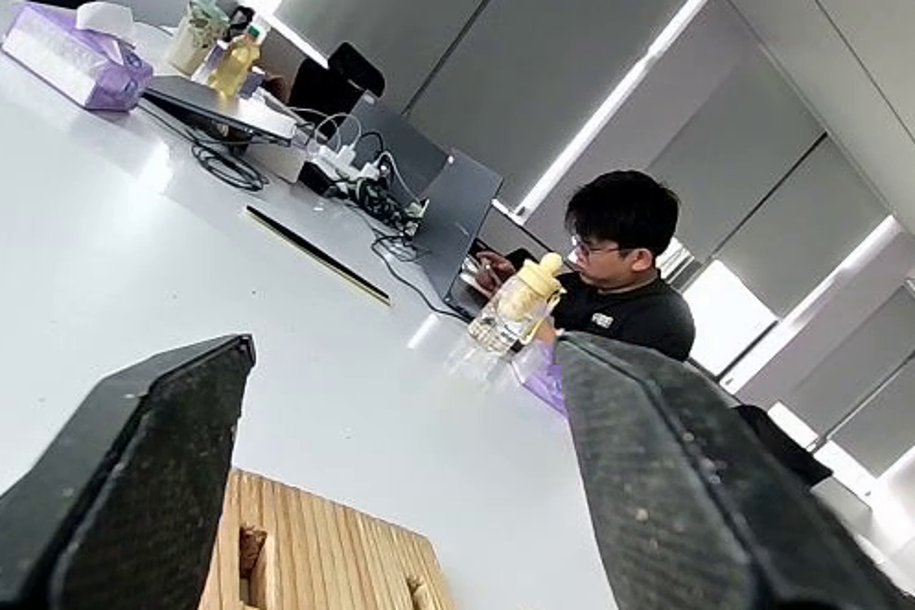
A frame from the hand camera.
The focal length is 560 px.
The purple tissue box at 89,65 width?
6.8 centimeters

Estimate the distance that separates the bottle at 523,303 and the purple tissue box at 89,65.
63.8 centimeters

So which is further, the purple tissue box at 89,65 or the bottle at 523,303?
The bottle

